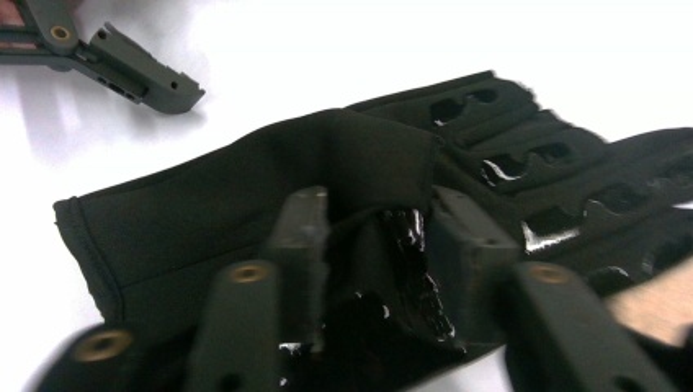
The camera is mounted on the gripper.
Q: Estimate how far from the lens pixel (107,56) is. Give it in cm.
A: about 13 centimetres
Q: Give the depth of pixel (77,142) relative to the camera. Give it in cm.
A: about 16 centimetres
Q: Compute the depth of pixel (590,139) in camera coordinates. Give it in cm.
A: about 13 centimetres
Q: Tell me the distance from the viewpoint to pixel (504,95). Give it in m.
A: about 0.15 metres
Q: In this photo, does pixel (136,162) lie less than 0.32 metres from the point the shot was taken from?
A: yes
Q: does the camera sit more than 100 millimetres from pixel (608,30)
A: yes
